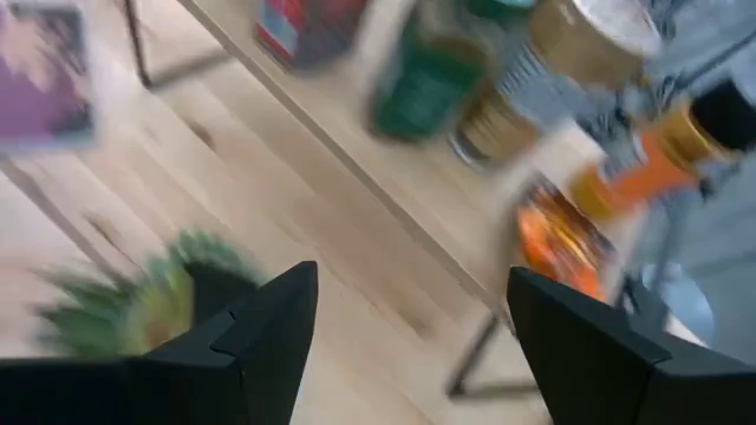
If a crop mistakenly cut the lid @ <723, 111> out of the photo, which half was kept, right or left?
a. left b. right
a. left
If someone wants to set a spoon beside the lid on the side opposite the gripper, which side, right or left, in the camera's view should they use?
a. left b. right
b. right
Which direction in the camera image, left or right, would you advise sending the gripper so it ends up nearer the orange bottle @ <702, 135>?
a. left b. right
b. right
